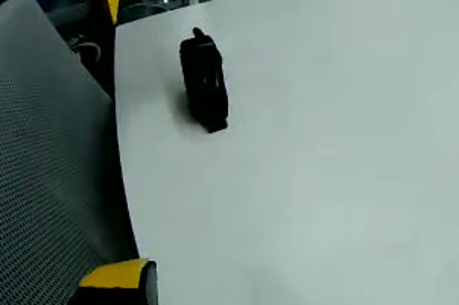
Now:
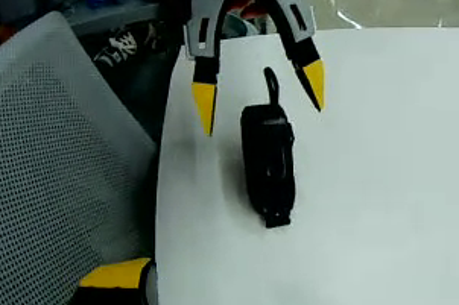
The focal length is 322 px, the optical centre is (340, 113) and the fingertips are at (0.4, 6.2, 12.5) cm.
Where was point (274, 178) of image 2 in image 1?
[209, 85]
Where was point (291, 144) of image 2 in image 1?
[220, 63]
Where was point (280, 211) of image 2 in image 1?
[217, 119]
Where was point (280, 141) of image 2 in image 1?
[211, 59]
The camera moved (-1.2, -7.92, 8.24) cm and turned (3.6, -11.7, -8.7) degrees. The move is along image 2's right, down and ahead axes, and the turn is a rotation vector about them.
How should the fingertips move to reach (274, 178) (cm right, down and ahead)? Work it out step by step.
In image 1: (209, 85)
Lens distortion: small
Without the rotation = (209, 85) rotated by (-3.6, 11.7, 8.7) degrees = (285, 93)
Parallax in y = 93 - 178 = -85 px
Pixels from centre = 93 - 113 = -20 px
Depth = (focal length * move down - pixels from centre * move ahead) / parallax = (322 * (-7.92) - (-20) * 8.24) / (-85) = (-2550.24 - (-164.8)) / (-85) = -2385.44 / (-85) = 28.1 cm
Right of the camera: about -5.9 cm
Down from the camera: about 5.8 cm
From the fingertips = (right, down, depth) - fingertips = (-5.9, 5.8, 28.1) - (0.4, 6.2, 12.5) = (-6.3, -0.4, 15.6) cm
Is that point where the fingertips would close? no
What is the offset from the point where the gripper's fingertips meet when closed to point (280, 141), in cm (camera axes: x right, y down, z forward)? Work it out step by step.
In image 1: (211, 59)
Lens distortion: too large to triangulate
Estimated depth: about 27.8 cm
Right of the camera = (x - centre x) * depth / focal length = (280 - 340) * 27.8 / 322 = -5.2 cm
Down from the camera = (y - centre y) * depth / focal length = (141 - 113) * 27.8 / 322 = 2.4 cm
From the fingertips = (right, down, depth) - fingertips = (-5.2, 2.4, 27.8) - (0.4, 6.2, 12.5) = (-5.6, -3.8, 15.3) cm
Is that point where the fingertips would close? no
